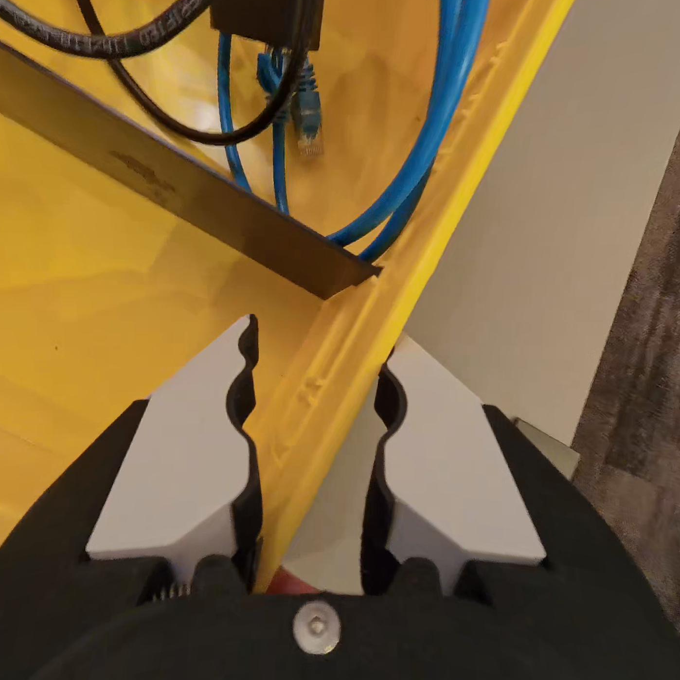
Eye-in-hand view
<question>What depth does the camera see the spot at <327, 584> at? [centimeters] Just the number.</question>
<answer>19.8</answer>
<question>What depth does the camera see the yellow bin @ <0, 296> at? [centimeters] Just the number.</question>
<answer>17.5</answer>
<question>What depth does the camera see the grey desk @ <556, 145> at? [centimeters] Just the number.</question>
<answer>24.4</answer>
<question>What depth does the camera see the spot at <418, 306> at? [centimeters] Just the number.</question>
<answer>21.9</answer>
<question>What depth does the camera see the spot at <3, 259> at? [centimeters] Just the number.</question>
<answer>17.6</answer>
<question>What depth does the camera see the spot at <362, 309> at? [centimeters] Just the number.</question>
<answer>12.8</answer>
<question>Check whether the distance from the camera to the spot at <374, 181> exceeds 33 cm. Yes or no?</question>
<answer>No.</answer>
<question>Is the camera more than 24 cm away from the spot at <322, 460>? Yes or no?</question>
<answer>No.</answer>
